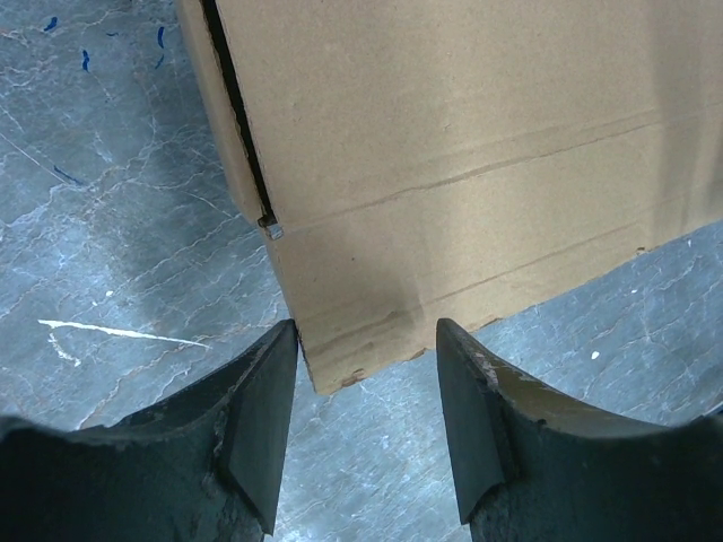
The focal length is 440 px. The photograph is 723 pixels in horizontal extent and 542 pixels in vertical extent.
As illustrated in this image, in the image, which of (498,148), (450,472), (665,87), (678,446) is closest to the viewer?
(678,446)

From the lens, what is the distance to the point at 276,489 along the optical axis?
11.3 centimetres

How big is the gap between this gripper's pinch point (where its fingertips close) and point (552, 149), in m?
0.09

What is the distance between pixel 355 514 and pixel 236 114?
0.27m

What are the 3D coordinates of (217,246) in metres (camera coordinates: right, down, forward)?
(-0.068, -0.010, 0.197)

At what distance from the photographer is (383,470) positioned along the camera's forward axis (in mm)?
283

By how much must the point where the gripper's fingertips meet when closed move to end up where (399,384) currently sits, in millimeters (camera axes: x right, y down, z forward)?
(21, 49, 115)

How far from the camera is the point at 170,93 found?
171mm

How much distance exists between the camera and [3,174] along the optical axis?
0.522ft

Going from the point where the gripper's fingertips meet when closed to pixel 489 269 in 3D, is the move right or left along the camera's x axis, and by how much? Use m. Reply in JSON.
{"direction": "right", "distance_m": 0.045}

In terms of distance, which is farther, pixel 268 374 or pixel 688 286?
pixel 688 286

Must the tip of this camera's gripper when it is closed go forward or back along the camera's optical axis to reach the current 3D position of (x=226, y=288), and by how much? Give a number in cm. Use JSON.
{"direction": "forward", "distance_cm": 5.6}

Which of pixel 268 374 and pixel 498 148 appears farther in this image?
pixel 498 148

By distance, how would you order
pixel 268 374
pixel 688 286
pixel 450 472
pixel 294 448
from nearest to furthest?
pixel 268 374 → pixel 294 448 → pixel 450 472 → pixel 688 286

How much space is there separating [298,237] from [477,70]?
2.94 inches

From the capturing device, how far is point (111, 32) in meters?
0.16

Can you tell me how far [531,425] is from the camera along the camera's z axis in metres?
0.06

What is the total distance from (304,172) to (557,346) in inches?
10.02

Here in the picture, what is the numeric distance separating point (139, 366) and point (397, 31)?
0.18 metres

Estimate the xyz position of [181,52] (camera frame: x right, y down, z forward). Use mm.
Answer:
(-72, -83, 167)

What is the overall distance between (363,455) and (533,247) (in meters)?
0.18

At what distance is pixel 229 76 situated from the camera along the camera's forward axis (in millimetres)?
109

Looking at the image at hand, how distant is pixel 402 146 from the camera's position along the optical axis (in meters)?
0.13

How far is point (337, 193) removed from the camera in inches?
4.96

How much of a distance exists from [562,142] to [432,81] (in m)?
0.05

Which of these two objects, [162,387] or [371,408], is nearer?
[162,387]

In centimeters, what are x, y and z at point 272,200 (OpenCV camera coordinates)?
(-2.6, -1.9, 12.0)
